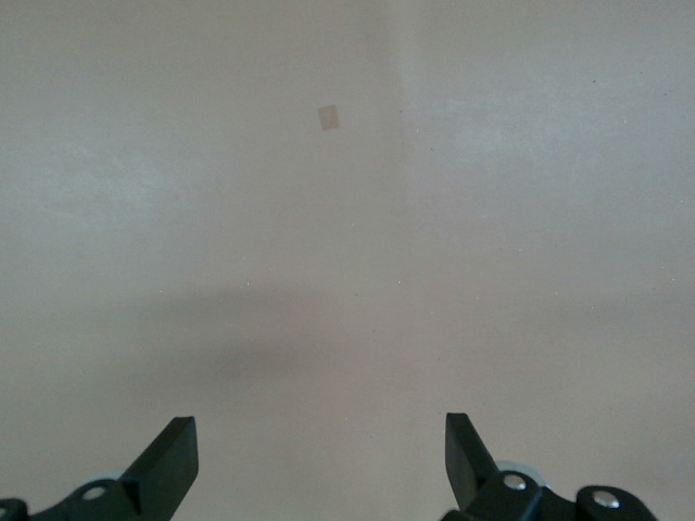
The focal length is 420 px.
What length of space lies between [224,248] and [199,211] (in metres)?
0.061

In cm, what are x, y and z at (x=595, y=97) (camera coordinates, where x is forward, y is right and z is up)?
(54.0, 31.7, 21.8)

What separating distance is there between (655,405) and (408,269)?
40.8 centimetres

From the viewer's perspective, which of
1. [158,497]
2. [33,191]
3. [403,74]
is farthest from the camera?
[33,191]

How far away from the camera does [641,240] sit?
56.5 cm

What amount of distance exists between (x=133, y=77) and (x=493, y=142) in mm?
487

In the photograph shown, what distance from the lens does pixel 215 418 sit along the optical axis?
62.6 centimetres

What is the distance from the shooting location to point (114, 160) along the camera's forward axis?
22.59 inches

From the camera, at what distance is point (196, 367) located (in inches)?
24.21

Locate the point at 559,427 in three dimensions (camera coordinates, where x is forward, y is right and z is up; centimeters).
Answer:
(60.9, 30.5, -23.6)

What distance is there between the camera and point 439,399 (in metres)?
0.609

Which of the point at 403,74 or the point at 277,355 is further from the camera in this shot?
the point at 277,355

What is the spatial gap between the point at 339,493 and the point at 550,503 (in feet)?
2.009

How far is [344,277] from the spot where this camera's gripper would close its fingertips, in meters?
0.425

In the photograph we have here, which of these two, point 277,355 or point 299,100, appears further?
point 277,355

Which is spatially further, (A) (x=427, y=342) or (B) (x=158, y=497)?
(A) (x=427, y=342)

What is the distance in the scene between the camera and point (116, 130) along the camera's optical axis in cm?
56.8

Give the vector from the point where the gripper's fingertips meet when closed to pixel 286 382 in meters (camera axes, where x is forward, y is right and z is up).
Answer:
(0.449, -0.084, -0.109)

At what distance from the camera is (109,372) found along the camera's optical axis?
24.45 inches

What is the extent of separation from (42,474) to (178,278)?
0.390 metres

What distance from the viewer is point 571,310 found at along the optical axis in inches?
22.94

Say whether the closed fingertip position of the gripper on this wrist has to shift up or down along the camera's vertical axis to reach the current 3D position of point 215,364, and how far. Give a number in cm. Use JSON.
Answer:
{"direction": "down", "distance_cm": 8.2}

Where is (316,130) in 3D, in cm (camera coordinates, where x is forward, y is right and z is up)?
(55.8, -4.6, 17.9)

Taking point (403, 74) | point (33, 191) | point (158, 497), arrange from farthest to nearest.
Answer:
1. point (33, 191)
2. point (403, 74)
3. point (158, 497)

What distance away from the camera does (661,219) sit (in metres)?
0.560

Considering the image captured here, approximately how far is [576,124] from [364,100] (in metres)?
0.279

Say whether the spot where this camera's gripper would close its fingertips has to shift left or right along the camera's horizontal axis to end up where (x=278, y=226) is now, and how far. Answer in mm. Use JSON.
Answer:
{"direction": "left", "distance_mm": 89}
